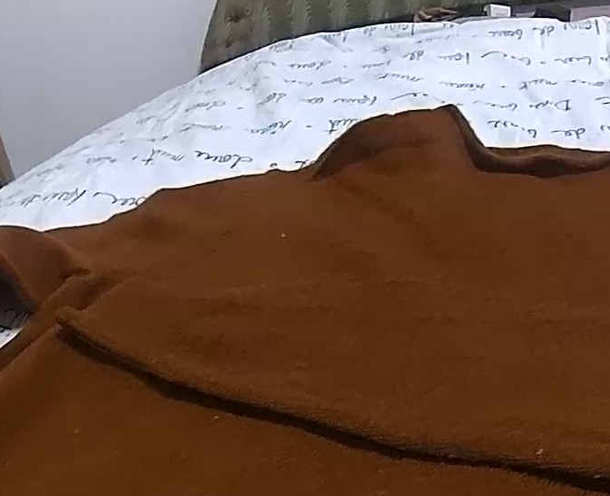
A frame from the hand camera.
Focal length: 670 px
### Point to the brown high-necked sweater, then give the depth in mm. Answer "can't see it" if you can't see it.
<466, 316>, 256 millimetres

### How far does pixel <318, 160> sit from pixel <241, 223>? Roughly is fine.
As the crow flies, pixel <241, 223> to pixel <318, 160> is 84 millimetres.

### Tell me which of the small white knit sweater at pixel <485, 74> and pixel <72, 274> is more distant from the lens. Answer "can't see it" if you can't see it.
can't see it

